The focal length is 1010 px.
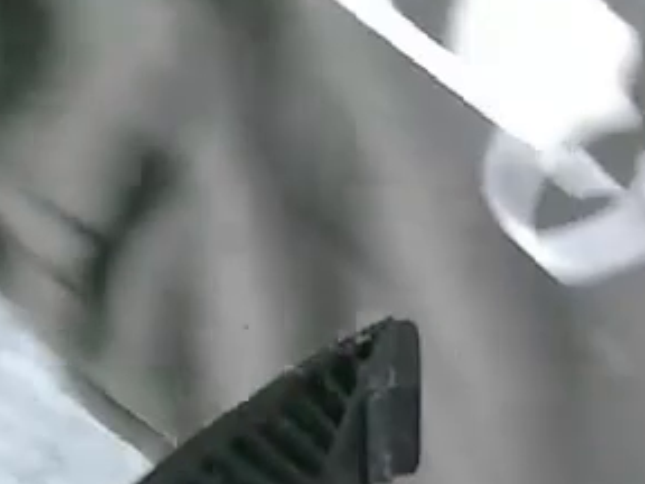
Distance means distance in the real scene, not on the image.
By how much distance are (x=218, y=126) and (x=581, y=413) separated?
80 mm

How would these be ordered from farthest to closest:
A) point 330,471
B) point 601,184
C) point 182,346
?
1. point 182,346
2. point 601,184
3. point 330,471

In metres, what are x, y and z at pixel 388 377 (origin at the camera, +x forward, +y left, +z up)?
(0.123, -0.008, -0.016)

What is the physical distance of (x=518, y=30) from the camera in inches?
5.67

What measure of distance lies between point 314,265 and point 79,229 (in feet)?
0.126

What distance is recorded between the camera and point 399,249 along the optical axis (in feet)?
0.545

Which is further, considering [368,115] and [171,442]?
[171,442]

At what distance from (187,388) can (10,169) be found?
0.049 meters

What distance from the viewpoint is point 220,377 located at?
7.30 inches

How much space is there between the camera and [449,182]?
6.24 inches

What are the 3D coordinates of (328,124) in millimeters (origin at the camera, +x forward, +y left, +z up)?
(157, -1, 18)

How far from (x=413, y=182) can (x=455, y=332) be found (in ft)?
0.097

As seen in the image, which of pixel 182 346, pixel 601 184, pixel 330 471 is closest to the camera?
pixel 330 471

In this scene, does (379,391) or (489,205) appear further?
(489,205)

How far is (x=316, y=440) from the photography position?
0.110 m

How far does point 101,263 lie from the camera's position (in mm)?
176

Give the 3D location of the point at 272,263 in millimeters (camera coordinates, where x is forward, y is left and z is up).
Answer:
(171, 8, -3)

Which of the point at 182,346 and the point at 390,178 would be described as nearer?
the point at 390,178

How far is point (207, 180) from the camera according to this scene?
0.165 metres

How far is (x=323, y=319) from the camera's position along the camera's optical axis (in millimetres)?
176

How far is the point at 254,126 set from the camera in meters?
0.159

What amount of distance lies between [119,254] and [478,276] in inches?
2.33
